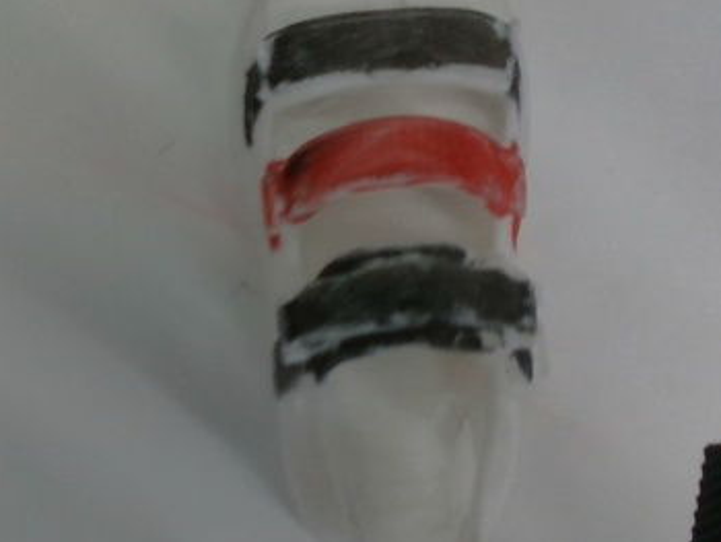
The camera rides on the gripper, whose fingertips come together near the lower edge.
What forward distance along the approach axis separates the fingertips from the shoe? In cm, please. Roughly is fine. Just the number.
3
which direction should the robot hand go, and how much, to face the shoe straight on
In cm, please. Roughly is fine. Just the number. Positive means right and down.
+1, -2
